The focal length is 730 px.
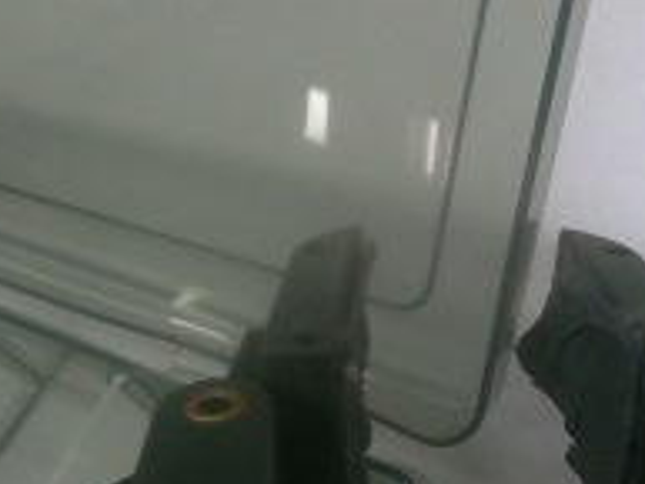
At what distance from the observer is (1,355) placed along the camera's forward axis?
0.149m

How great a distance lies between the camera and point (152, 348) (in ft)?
0.384

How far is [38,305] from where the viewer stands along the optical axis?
0.414 feet

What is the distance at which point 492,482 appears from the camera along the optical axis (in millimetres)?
126

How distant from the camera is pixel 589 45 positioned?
179mm

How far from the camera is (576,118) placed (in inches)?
6.57

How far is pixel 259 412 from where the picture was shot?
69 millimetres

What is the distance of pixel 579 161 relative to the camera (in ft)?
0.524

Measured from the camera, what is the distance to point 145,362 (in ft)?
0.379
